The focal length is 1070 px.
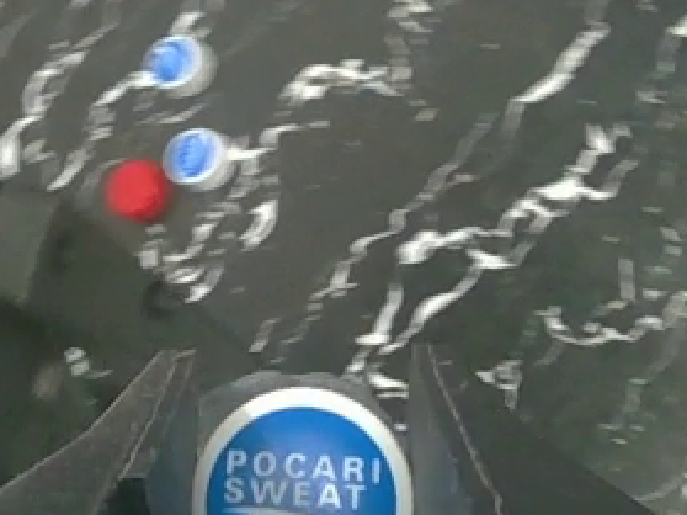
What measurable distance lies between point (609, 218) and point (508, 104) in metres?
0.07

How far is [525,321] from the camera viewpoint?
18.70 inches

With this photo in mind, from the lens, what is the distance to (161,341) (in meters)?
0.23

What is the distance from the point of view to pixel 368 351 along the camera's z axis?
1.662 feet

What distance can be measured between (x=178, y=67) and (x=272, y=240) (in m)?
0.11

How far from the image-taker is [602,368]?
45.7cm

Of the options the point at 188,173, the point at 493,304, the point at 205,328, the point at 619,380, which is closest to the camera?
the point at 205,328

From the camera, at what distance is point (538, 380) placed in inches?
18.43

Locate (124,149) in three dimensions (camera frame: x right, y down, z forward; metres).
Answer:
(-0.122, -0.061, 0.591)

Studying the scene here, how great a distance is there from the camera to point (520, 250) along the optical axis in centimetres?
48.1

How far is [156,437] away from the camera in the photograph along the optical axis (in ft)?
0.36

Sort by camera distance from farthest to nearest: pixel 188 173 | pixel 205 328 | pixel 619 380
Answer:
pixel 188 173, pixel 619 380, pixel 205 328

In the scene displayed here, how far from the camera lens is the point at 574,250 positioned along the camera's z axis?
18.48 inches

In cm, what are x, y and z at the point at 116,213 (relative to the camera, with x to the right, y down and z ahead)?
(-12.5, -2.5, 58.7)

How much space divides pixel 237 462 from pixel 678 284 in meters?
0.34

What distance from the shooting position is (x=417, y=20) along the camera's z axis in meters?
0.52

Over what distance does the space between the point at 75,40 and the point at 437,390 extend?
0.55m

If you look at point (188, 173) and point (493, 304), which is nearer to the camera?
point (493, 304)

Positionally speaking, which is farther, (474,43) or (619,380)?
(474,43)

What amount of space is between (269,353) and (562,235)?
6.12 inches

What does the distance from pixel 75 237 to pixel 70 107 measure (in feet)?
1.41

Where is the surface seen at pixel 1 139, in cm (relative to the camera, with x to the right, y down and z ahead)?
(-20.6, -7.1, 63.7)
